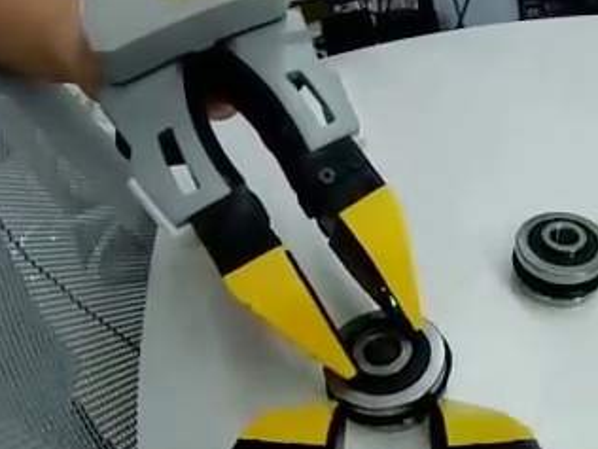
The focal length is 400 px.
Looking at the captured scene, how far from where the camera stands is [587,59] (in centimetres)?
36.5

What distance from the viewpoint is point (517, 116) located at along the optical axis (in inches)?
10.97

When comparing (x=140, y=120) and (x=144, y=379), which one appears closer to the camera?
(x=140, y=120)

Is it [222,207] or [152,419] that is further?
[152,419]

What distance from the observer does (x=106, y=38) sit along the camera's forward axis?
97mm

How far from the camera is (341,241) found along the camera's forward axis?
13.6cm

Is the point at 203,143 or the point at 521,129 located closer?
the point at 203,143

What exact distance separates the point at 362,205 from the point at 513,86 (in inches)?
11.95

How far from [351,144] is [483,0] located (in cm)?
220.8

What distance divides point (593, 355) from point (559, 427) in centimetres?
3.3

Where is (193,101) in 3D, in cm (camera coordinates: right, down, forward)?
(-3.9, -4.3, 13.6)

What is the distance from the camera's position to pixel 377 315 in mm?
141

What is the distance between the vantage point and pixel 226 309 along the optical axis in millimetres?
193

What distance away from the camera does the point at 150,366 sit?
0.573 ft

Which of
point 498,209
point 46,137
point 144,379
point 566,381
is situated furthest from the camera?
point 46,137

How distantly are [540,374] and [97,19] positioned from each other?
0.591 ft

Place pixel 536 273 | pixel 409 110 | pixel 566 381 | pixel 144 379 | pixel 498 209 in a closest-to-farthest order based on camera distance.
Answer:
pixel 566 381 → pixel 536 273 → pixel 144 379 → pixel 498 209 → pixel 409 110

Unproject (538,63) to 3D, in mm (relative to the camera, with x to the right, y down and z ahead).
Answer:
(272, -191, 379)

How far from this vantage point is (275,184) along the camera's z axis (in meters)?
0.286

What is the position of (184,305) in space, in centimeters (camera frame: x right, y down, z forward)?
(-6.2, 4.3, 20.4)

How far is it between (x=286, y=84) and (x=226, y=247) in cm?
6.0

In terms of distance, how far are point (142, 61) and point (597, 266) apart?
180mm

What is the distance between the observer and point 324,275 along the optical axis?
194 mm
